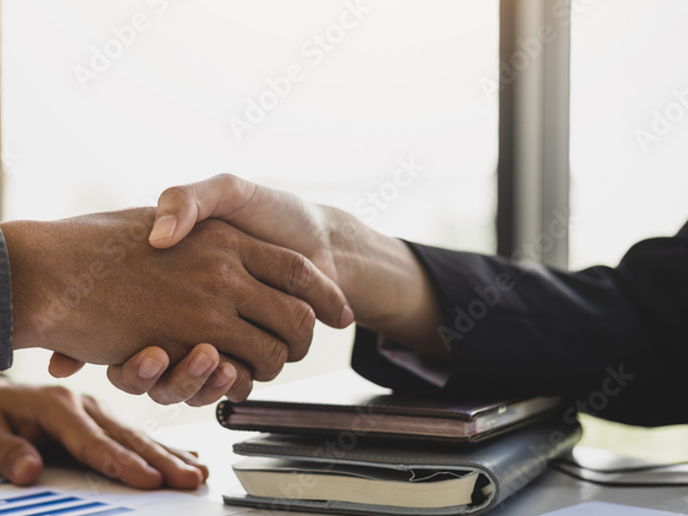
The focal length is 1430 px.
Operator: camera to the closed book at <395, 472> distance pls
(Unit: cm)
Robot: 67.0cm
